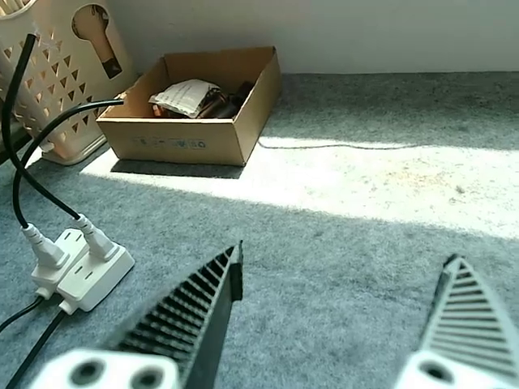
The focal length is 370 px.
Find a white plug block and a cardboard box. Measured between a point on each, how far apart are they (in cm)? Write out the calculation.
White plug block: at (92, 277), depth ≈ 25.7 cm
Cardboard box: at (138, 135), depth ≈ 35.4 cm
Difference across the image ≈ 11.5 cm
Depth difference = 35.4 − 25.7 = 9.7 cm
Straight-line distance = √(difference across the image² + depth difference²) = √(11.5² + 9.7²) = 15.0 cm
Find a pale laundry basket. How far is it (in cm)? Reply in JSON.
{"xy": [69, 73], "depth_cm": 36.7}
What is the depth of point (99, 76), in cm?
40.0
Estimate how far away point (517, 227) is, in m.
0.244
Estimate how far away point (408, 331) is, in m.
0.208
